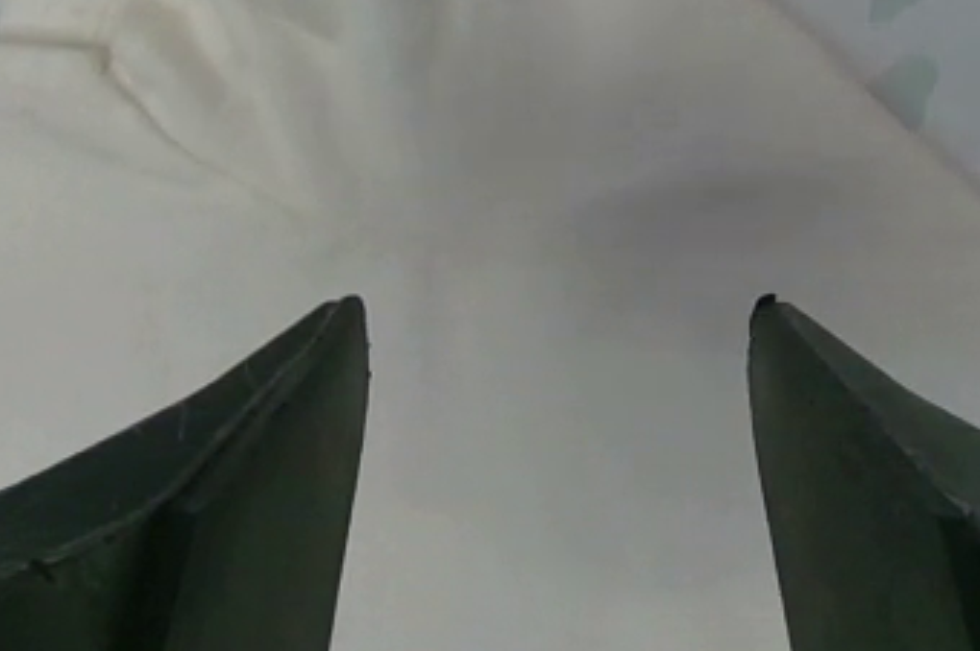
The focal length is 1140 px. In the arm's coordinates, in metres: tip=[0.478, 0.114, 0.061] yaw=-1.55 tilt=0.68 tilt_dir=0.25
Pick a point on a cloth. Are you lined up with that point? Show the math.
Cloth: at (353, 30)
Spot straight below the gripper: (606, 239)
Offset right in the image ≈ -0.041 m
Offset up in the image ≈ 0.036 m
Image right, in the arm's axes = (cos(yaw), sin(yaw)) = (cos(-1.55), sin(-1.55)) = (0.021, -1.000)
Image up, in the arm's axes = (-sin(yaw), cos(yaw)) = (1.000, 0.021)
Move = offset right × image right + offset up × image up = -0.041 × (0.021, -1.000) + 0.036 × (1.000, 0.021) = (0.035, 0.042) m
Goal = tip + move = (0.478, 0.114) + (0.035, 0.042) = (0.513, 0.156) m
Distance to move = √(0.035² + 0.042²) = 0.055 m
Lined up (within 0.02 m)? 0.055 ≥ 0.02, so no
